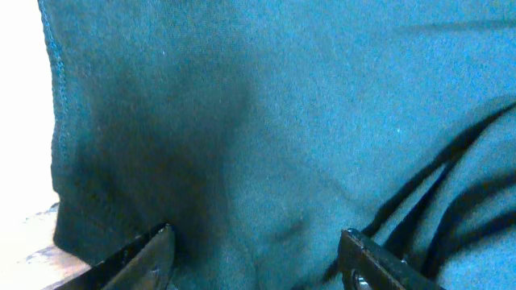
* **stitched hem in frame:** yes
